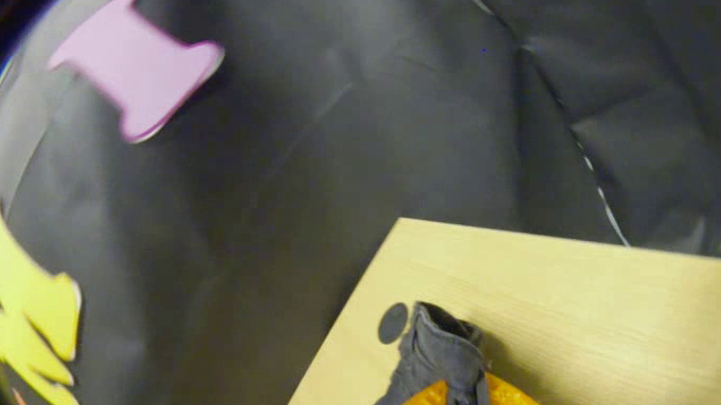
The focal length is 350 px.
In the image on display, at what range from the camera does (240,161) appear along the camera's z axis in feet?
1.492

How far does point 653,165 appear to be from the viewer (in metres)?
0.535

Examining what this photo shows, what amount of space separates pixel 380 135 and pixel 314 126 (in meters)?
0.104

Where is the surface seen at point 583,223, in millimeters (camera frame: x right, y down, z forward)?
(493, 45, 643)

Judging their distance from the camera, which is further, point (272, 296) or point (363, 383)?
point (272, 296)

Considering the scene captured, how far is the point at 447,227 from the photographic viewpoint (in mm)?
406

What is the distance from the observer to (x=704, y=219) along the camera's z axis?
0.511 metres

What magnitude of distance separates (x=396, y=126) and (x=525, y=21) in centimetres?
34.6

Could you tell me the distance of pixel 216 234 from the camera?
1.436 feet

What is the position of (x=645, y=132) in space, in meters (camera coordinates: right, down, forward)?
(0.557, -0.189, 0.506)

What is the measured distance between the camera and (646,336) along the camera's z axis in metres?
0.132

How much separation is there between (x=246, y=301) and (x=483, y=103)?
0.512 metres

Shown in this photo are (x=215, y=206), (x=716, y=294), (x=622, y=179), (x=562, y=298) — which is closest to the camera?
(x=716, y=294)

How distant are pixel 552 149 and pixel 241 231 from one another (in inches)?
22.63

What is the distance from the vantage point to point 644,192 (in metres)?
0.592

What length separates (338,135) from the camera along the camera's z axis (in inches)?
20.00

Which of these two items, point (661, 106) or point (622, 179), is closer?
point (661, 106)

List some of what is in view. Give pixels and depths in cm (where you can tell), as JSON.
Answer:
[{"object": "jeans", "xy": [439, 348]}, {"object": "table", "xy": [685, 360], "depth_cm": 10.1}]
